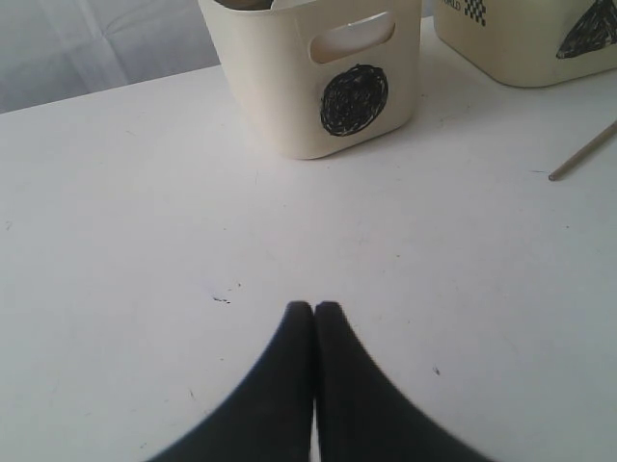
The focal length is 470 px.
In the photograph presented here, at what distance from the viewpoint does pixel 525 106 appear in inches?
18.32

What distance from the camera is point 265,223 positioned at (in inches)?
15.28

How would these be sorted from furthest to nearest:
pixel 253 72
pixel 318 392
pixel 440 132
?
1. pixel 440 132
2. pixel 253 72
3. pixel 318 392

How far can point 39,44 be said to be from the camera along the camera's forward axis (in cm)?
69.6

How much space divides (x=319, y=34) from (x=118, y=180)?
255 mm

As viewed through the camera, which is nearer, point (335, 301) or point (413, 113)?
point (335, 301)

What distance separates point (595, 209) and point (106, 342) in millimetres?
349

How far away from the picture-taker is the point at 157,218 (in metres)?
0.42

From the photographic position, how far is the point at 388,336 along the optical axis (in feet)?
0.93

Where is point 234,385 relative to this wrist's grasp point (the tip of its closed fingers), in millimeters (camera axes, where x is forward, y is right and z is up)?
(156, -43, -70)

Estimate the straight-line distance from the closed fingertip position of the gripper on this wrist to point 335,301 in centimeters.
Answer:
19.4

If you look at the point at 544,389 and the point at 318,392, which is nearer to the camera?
the point at 318,392

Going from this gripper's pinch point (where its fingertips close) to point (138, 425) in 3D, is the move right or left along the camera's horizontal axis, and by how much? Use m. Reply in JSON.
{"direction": "left", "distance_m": 0.095}

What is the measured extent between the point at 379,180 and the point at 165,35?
47.2 centimetres

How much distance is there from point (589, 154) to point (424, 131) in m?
0.14

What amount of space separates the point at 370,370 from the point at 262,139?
432mm

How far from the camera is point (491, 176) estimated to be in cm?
38.8

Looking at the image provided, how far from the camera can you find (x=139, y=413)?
0.27 m

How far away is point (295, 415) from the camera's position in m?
0.07

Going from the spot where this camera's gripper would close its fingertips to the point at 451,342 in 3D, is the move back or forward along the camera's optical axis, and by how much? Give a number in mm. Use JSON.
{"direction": "forward", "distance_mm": 154}

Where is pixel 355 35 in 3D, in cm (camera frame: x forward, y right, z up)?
(38.4, 3.9, 14.1)

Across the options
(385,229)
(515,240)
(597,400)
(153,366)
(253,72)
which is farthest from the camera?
(253,72)

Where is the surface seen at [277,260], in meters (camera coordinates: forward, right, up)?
(0.352, -0.022, -0.038)

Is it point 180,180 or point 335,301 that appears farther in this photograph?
point 180,180

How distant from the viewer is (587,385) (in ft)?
0.79

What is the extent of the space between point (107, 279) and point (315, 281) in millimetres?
164

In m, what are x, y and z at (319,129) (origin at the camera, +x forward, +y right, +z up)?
(0.428, 0.011, 0.072)
